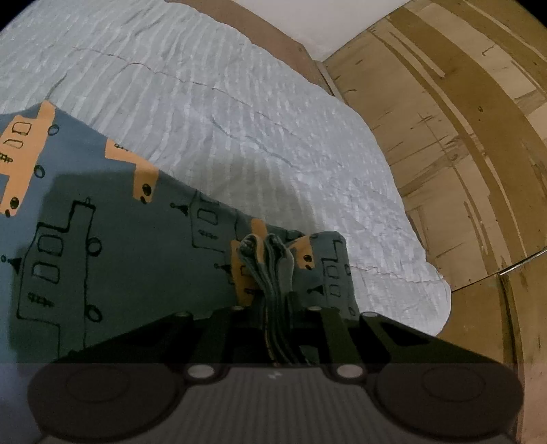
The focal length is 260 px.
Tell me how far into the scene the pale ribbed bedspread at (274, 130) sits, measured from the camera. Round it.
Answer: 0.32 m
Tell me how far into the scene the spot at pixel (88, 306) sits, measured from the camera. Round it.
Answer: 0.10 m
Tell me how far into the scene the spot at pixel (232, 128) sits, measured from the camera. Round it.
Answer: 0.26 m
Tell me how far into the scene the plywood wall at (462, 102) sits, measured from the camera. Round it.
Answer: 0.62 m
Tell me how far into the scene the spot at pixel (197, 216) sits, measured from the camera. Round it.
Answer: 0.17 m
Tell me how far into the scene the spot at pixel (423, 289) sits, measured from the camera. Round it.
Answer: 0.44 m
